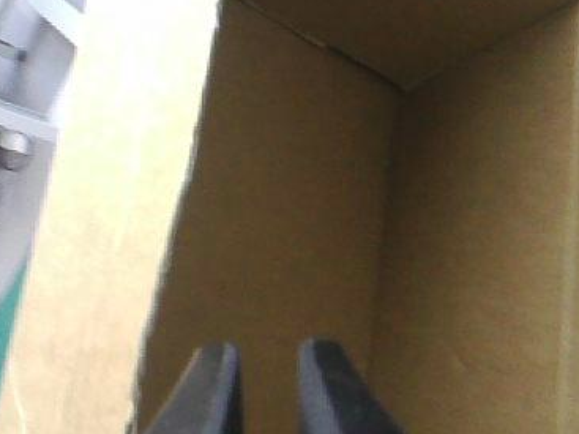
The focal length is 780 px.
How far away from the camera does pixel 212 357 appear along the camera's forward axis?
0.11 meters

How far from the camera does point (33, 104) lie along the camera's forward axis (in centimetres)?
269.7

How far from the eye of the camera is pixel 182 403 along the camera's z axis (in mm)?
97

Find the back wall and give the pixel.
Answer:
(283, 202)

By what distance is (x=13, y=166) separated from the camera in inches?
113.04

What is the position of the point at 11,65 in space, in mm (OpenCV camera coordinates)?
(-1063, -581, 2947)

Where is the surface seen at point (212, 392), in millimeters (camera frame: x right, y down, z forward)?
(-10, 22, 99)

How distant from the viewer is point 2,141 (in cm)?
293.5

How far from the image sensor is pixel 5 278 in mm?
2662

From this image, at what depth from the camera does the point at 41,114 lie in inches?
101.93

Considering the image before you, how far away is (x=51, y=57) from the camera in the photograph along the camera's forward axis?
268.8 centimetres
